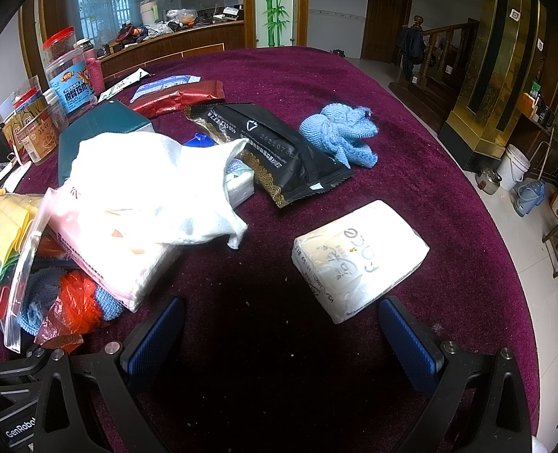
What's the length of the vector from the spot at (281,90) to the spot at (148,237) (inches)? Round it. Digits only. 11
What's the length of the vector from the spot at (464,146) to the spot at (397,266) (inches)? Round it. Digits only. 80
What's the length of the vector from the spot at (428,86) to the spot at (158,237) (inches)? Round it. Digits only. 128
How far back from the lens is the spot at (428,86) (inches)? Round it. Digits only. 79
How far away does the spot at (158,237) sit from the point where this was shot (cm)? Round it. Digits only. 10
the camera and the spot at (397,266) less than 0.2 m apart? Yes.
